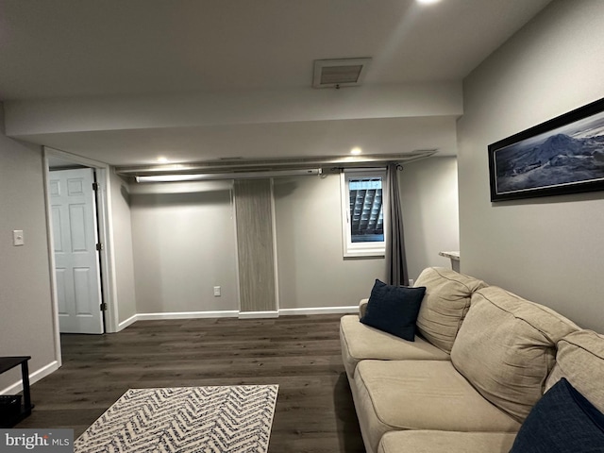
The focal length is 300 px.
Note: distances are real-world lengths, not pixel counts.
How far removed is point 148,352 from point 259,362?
1321 mm

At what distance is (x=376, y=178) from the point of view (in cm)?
446

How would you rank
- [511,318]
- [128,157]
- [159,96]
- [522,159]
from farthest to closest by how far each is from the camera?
1. [128,157]
2. [159,96]
3. [522,159]
4. [511,318]

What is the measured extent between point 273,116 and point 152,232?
298cm

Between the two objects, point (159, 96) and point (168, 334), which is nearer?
point (159, 96)

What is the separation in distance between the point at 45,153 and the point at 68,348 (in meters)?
2.21

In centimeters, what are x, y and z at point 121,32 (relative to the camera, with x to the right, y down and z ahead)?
(-100, -107, 163)

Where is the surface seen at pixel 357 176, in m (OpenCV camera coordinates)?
(0.83, -0.76, 4.43)

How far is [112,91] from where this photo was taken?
230cm

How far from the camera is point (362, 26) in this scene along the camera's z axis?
1.68 m

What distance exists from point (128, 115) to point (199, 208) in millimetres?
2052

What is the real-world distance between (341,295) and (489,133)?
292cm

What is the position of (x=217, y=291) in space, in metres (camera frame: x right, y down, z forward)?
(-1.25, 0.95, 4.36)

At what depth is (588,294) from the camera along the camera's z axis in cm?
139

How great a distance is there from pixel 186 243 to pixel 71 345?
5.82 feet

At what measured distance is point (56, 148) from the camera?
295cm

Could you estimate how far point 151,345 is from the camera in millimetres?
3420

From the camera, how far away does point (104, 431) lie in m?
1.95

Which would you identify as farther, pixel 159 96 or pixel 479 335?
pixel 159 96

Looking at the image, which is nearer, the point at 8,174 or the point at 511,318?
the point at 511,318

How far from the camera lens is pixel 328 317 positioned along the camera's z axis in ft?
13.6

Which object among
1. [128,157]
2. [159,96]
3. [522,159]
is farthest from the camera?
[128,157]

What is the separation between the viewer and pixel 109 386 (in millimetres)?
2553
